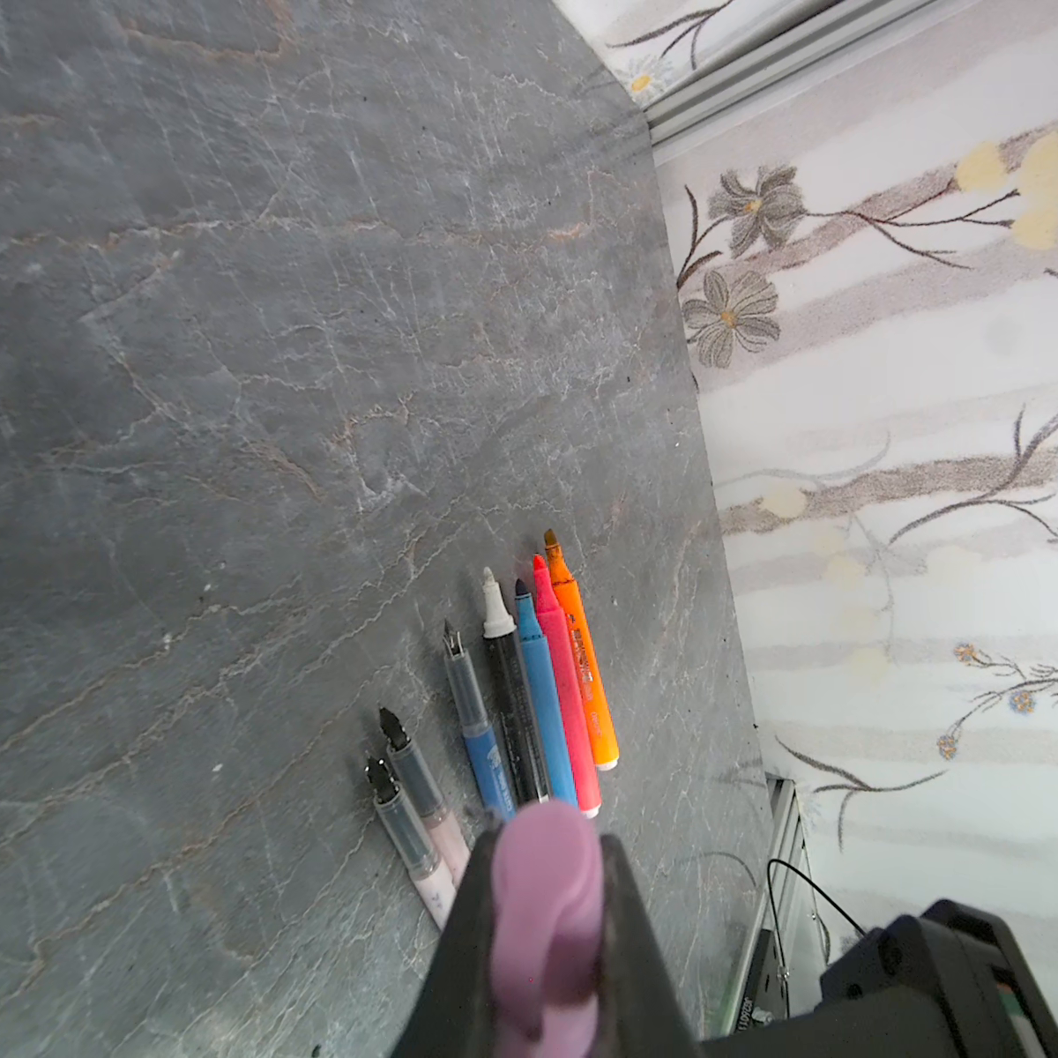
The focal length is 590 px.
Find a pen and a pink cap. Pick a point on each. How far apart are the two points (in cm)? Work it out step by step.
Pen: at (464, 681), depth ≈ 22.2 cm
Pink cap: at (546, 865), depth ≈ 7.7 cm
Offset in the image plane ≈ 3.3 cm
Depth offset = 22.2 − 7.7 = 14.5 cm
Total distance = √(offset in the image plane² + depth offset²) = √(3.3² + 14.5²) = 14.9 cm
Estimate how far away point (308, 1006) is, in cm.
16.1
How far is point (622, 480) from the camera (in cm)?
40.3
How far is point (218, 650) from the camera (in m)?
0.154
